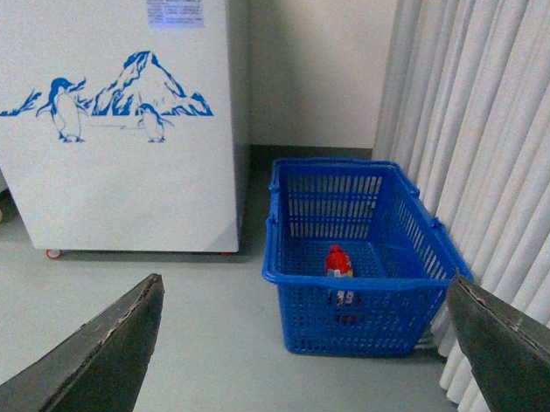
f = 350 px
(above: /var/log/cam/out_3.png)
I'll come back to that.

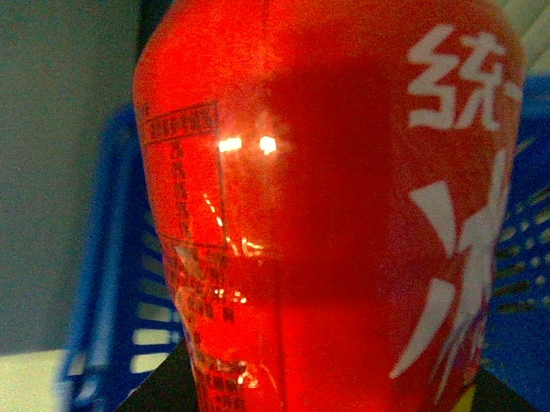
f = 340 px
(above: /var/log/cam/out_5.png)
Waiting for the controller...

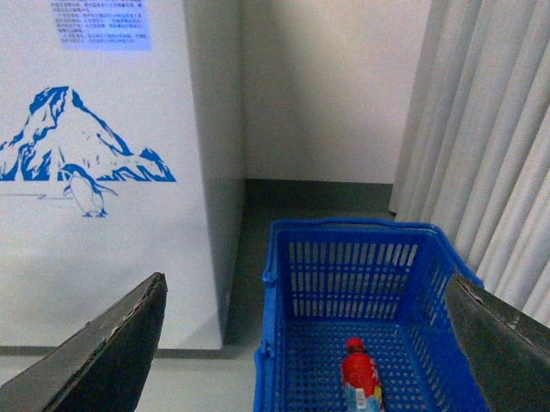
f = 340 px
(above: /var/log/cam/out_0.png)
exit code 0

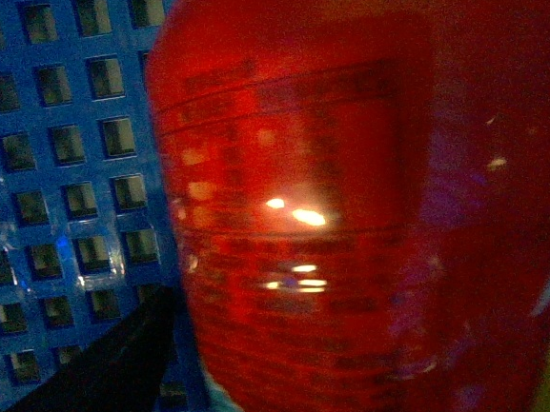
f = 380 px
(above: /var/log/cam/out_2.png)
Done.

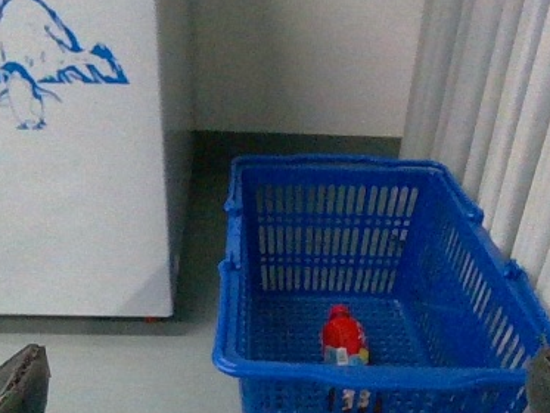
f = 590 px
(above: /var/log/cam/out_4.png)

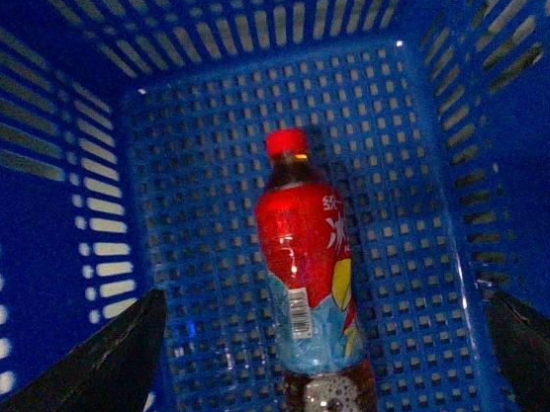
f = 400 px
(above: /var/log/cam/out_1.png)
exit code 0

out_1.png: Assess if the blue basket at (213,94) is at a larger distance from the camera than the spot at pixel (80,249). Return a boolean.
True
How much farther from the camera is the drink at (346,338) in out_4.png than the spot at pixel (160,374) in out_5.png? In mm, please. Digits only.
772
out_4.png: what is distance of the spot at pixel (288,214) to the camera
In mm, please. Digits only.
937
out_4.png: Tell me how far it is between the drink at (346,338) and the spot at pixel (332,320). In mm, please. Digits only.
37
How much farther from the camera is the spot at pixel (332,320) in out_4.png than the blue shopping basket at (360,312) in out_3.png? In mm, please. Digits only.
239
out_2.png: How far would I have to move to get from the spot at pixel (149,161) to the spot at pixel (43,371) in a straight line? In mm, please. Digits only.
66
